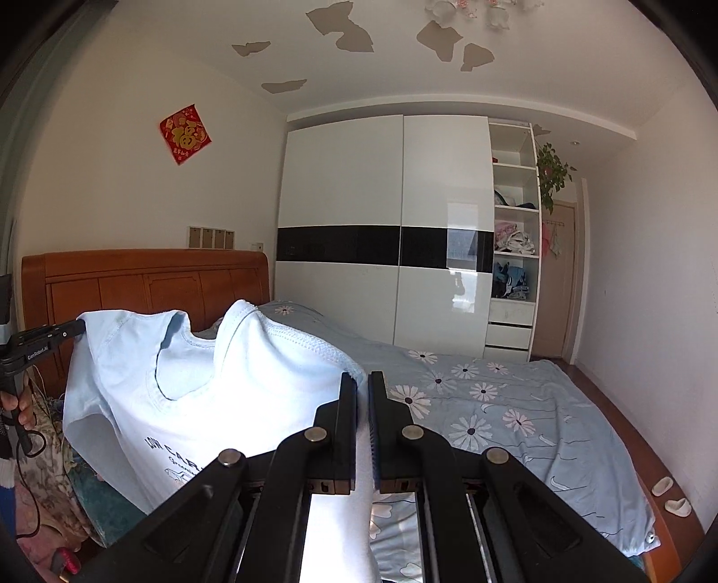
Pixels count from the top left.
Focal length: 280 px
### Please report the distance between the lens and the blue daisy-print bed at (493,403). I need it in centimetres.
Its depth is about 101.2 cm.

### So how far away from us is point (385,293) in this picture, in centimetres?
203.5 cm or so.

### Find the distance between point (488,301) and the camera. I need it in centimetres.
180.1 cm.

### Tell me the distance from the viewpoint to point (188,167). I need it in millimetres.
Around 1317 mm.

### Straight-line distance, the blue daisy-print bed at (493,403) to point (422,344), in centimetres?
Roughly 100.0 cm in a straight line.

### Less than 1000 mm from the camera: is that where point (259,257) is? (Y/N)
N

